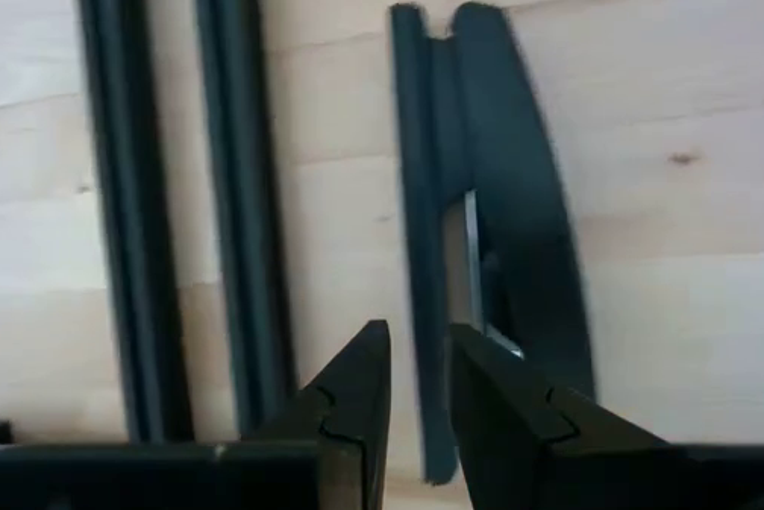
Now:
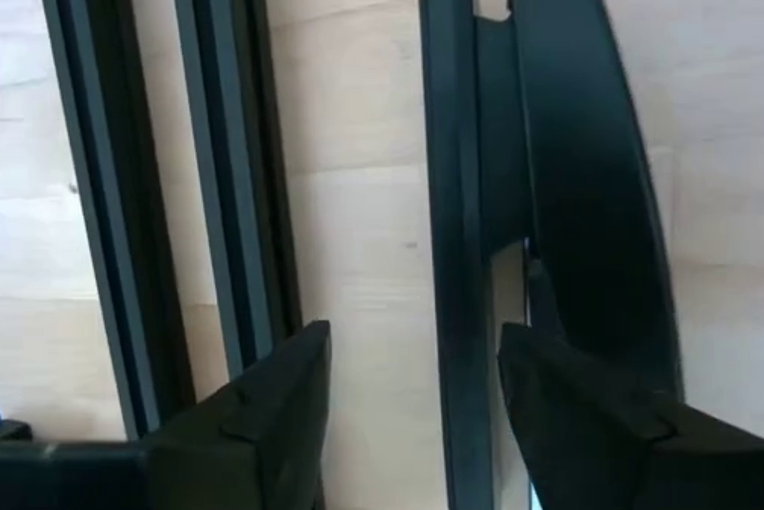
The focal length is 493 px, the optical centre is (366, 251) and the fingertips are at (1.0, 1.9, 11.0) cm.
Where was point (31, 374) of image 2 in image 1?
[19, 369]
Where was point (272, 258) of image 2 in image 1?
[267, 234]
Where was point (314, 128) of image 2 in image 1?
[302, 130]
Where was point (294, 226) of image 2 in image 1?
[285, 210]
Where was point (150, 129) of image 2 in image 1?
[163, 134]
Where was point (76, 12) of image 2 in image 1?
[110, 37]
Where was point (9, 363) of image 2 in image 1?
out of view
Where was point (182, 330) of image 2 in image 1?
[178, 310]
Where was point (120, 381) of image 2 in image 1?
[124, 368]
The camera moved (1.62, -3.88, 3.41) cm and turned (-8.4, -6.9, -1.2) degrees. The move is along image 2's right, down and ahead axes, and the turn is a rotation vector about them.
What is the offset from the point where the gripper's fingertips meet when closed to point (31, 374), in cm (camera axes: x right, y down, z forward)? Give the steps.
Match in image 1: (19, 369)
Lens distortion: small
With the camera's turn undone = (19, 369) rotated by (8.4, 6.9, 1.2) degrees = (106, 283)
Shift in y = 283 - 374 = -91 px
Pixels from centre = 283 - 251 = 32 px
Depth = (focal length * move down - pixels from centre * move ahead) / shift = (493 * (-3.88) - 32 * 3.41) / (-91) = (-1912.84 - 109.12) / (-91) = -2021.96 / (-91) = 22.2 cm
Right of the camera: about -15.3 cm
Down from the camera: about 5.6 cm
Offset = (right, down, depth) - fingertips = (-15.3, 5.6, 22.2) - (1.0, 1.9, 11.0) = (-16.3, 3.7, 11.2) cm
Would closing now pinch that exact spot? no
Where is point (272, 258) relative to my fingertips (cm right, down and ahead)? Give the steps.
Match in image 1: (267, 234)
Lens distortion: small
With the camera's turn undone = (267, 234) rotated by (8.4, 6.9, 1.2) degrees = (328, 160)
Shift in y = 160 - 258 = -98 px
Pixels from centre = 160 - 251 = -91 px
Depth = (focal length * move down - pixels from centre * move ahead) / shift = (493 * (-3.88) - (-91) * 3.41) / (-98) = (-1912.84 - (-310.31)) / (-98) = -1602.53 / (-98) = 16.4 cm
Right of the camera = (x - centre x) * depth / focal length = (272 - 366) * 16.4 / 493 = -3.1 cm
Down from the camera = (y - centre y) * depth / focal length = (258 - 251) * 16.4 / 493 = 0.2 cm
Offset = (right, down, depth) - fingertips = (-3.1, 0.2, 16.4) - (1.0, 1.9, 11.0) = (-4.1, -1.7, 5.4) cm
Would closing now pinch that exact spot? no
